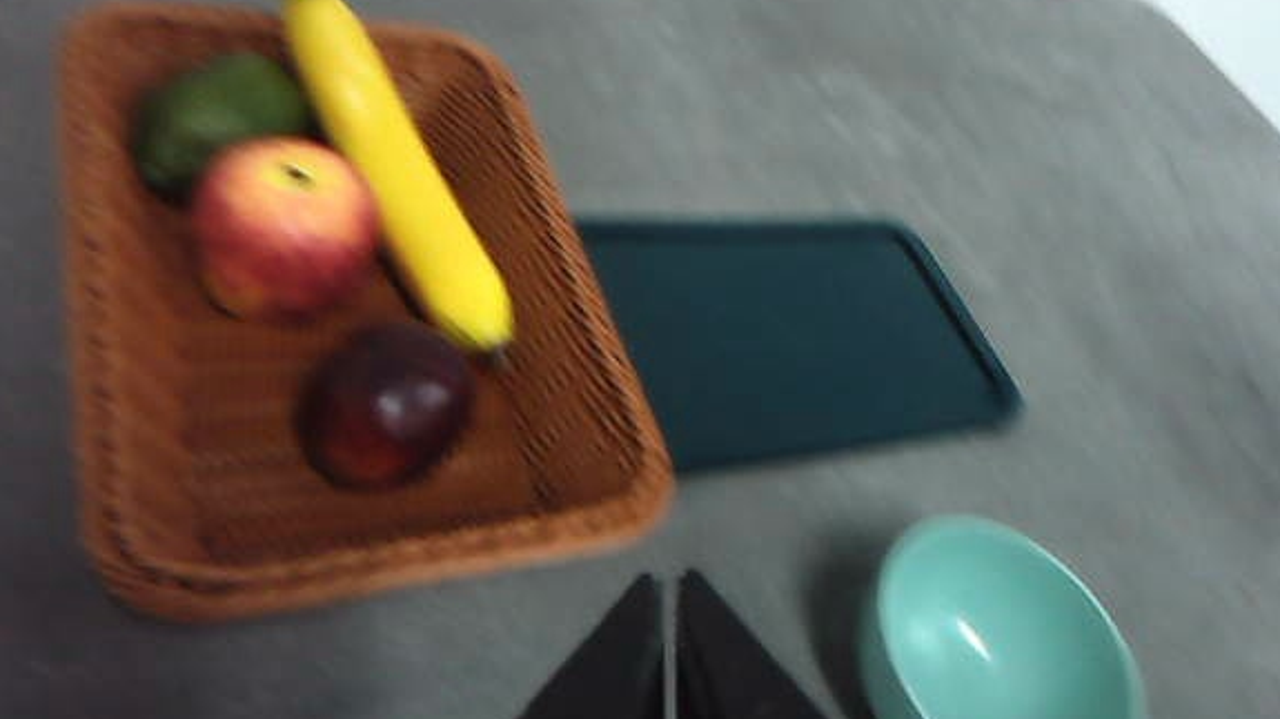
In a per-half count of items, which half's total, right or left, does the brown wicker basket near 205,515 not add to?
right
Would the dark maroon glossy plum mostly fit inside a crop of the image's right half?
no
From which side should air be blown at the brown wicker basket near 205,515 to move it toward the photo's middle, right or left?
left
